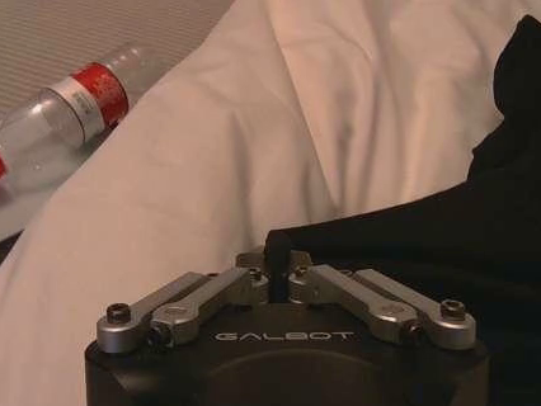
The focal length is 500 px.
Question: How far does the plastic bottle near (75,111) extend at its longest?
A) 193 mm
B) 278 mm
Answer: A) 193 mm

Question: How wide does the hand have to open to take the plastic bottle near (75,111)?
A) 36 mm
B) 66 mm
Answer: B) 66 mm

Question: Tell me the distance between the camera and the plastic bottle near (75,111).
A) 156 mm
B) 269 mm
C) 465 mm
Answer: C) 465 mm

